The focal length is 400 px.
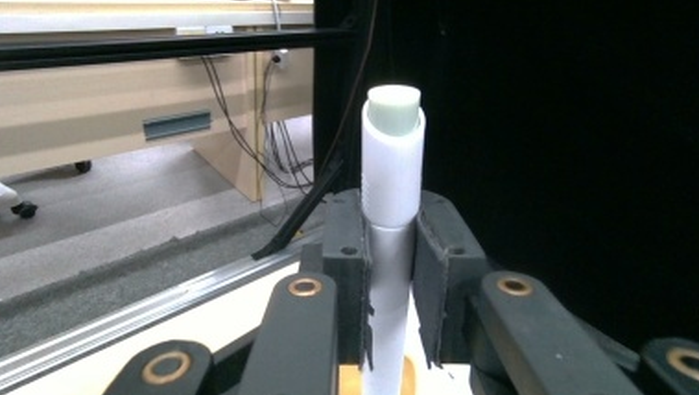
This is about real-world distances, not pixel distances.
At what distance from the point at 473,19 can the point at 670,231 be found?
647mm

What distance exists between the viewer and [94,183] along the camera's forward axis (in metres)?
1.603

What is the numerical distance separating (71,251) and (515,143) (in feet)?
4.511

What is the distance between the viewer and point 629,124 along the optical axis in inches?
32.01

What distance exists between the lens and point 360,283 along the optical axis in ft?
0.257

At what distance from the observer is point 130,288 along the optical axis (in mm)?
1173

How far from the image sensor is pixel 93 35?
3.119 ft

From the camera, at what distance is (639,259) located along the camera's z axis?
0.882 m

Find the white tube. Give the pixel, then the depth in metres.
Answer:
[393,178], 0.088 metres

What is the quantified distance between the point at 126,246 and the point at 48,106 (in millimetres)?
500

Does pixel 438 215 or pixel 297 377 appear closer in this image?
pixel 297 377

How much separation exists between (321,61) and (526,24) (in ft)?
1.894

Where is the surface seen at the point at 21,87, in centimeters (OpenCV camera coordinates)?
(-80.0, -26.7, 96.1)

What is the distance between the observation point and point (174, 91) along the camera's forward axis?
1.195 m

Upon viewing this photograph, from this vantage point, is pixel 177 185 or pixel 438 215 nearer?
pixel 438 215

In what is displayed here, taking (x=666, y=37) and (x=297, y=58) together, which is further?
(x=297, y=58)

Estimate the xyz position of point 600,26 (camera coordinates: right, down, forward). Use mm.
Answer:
(502, -342, 804)

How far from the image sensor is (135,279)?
1206 mm
